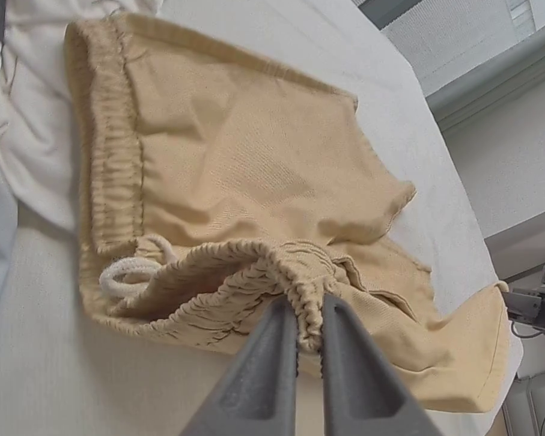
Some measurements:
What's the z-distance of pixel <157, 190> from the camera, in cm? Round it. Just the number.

18

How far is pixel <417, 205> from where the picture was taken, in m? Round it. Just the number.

0.59

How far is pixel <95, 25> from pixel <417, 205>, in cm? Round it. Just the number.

60

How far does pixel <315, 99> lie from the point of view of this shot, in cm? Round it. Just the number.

41

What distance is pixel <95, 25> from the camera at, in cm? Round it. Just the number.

15

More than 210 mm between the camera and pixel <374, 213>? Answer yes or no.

yes

